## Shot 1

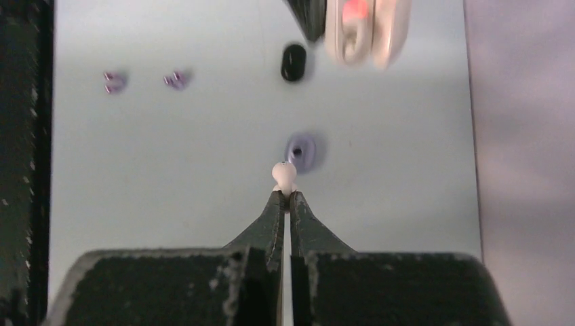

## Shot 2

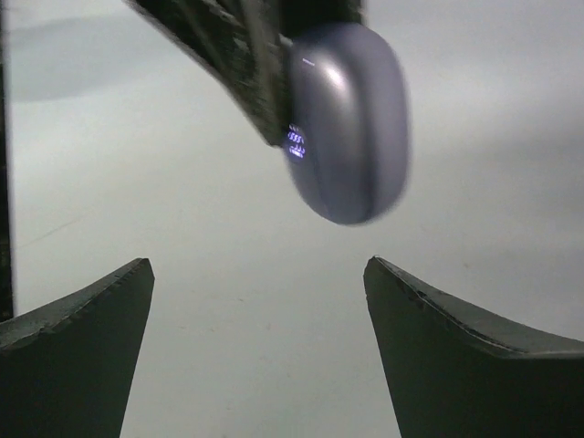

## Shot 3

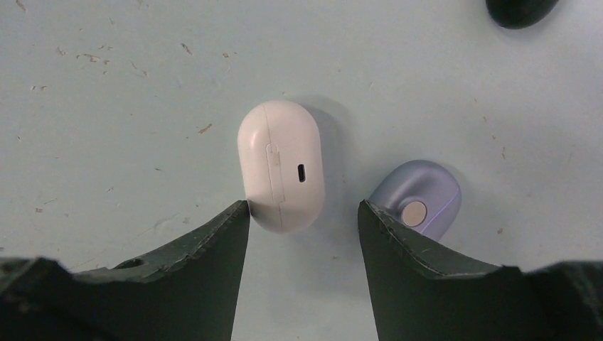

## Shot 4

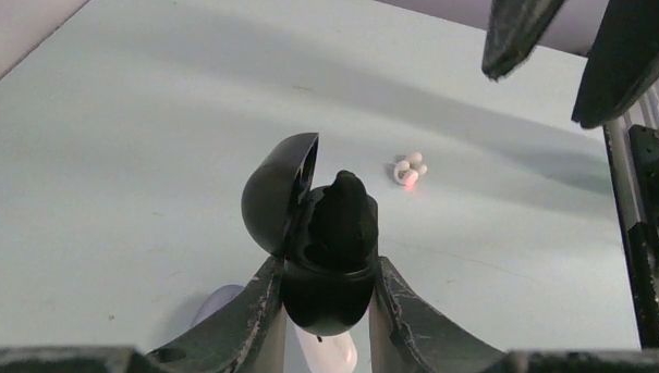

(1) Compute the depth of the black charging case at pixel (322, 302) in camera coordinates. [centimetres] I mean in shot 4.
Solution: 11.5 cm
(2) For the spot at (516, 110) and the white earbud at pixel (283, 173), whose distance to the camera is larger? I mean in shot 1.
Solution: the spot at (516, 110)
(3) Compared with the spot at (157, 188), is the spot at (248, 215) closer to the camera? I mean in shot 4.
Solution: yes
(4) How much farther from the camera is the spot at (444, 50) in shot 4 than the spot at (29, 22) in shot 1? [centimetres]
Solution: 25.8 cm
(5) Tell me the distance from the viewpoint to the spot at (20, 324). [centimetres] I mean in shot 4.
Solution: 36.0 cm
